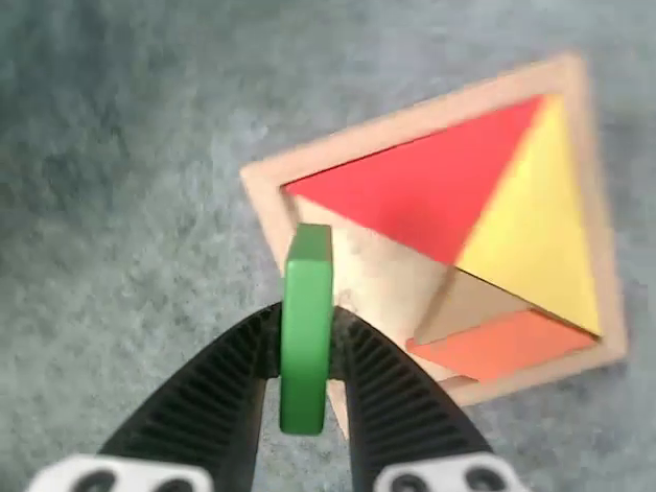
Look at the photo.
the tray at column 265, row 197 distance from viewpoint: 0.171 m
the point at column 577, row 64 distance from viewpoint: 0.168 m
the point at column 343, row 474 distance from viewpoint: 0.218 m
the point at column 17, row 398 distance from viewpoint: 0.195 m
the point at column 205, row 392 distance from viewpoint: 0.093 m
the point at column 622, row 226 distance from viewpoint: 0.189 m
